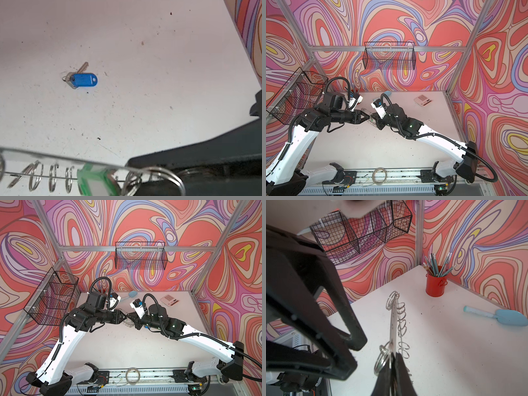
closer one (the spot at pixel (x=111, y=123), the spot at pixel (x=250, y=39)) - The spot at pixel (x=111, y=123)
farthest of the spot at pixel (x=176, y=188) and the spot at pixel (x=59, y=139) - The spot at pixel (x=59, y=139)
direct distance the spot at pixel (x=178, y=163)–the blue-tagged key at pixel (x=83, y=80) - 374 mm
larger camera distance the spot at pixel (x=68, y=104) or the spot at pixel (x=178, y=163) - The spot at pixel (x=68, y=104)
